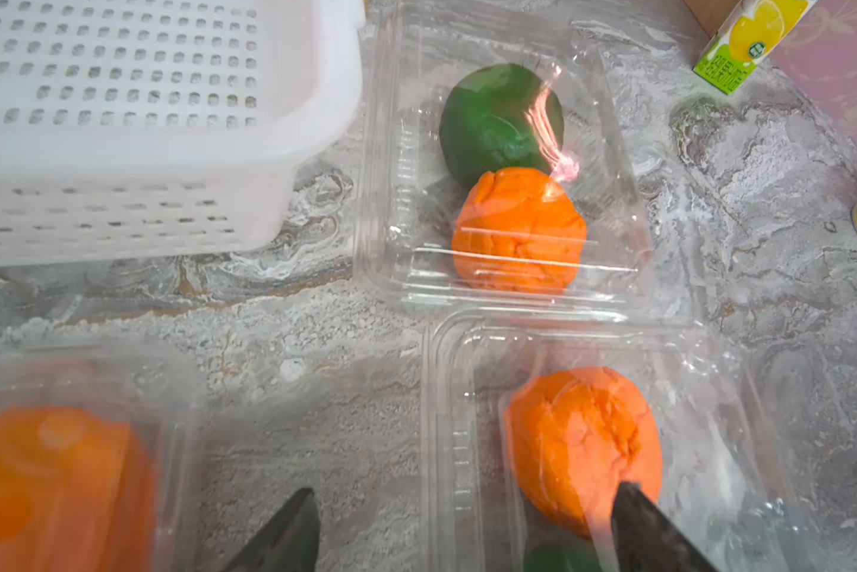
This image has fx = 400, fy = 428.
(1) To close the horizontal gap between the bright orange seen at (581, 420) and the gripper by moving only the gripper, should it be shifted left or right?
Solution: Right.
(2) Sliding the camera sideways to centre the container seen at (129, 73), which way should it move, left or right?
Solution: Left.
(3) Using screen coordinates where y increases downward, is the dy needed to move a cursor from the bright orange seen at (581, 420) to the dark green fruit seen at (490, 140) positive or negative?
Solution: Negative.
(4) Which way, right or left, should a helper shove the bright orange seen at (581, 420), as seen by the camera, so the gap between it and the gripper shrinks?
Solution: Left.
